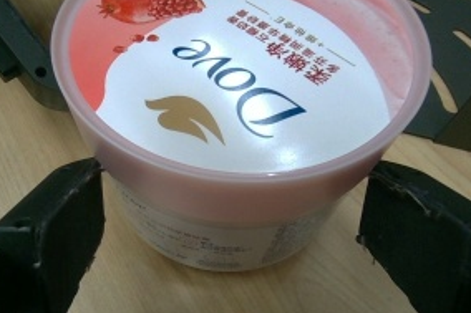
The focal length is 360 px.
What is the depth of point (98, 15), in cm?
8.4
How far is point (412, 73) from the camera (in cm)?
7.4
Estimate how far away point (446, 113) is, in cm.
18.9
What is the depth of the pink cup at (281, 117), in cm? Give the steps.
Physical size ≈ 6.5 cm
Opposite edges: (75, 117), (412, 117)
Size in the image = 412 − 75 = 337 px
Depth = focal length × physical size / size in the image = 360 × 6.5 / 337 = 6.9 cm
